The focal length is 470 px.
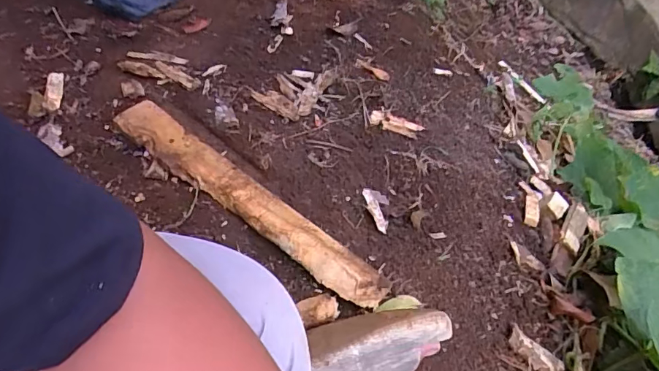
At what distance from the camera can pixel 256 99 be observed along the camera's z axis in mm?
754

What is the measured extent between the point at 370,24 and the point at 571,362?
710mm

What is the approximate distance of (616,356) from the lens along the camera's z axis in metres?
0.61

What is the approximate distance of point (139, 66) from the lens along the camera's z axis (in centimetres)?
77.9

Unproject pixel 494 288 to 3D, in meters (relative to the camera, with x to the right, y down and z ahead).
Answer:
(0.223, 0.139, 0.635)

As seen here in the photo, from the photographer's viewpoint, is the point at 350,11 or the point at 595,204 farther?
the point at 350,11

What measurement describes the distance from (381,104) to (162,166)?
375 millimetres

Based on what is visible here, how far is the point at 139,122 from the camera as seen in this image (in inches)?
26.68

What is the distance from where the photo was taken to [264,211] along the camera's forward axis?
1.939 feet

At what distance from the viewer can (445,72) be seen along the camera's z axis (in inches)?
40.01

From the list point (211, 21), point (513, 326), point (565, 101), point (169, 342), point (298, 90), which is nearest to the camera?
point (169, 342)

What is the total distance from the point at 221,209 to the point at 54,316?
1.296ft

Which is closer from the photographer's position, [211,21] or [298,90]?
[298,90]

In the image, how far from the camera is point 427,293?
58.9 cm

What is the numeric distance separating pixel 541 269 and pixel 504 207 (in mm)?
112

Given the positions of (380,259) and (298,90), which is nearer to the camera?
(380,259)

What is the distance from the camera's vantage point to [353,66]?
85.4 cm

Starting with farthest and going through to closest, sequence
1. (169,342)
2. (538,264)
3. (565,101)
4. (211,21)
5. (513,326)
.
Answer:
(565,101) > (211,21) > (538,264) > (513,326) > (169,342)

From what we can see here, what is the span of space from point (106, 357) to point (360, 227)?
434 mm

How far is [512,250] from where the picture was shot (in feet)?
2.27

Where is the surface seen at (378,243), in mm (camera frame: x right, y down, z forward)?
(66, 78, 634)

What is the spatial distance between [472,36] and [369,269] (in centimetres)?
163.9

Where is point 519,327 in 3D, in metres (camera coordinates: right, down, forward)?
(0.243, 0.182, 0.602)
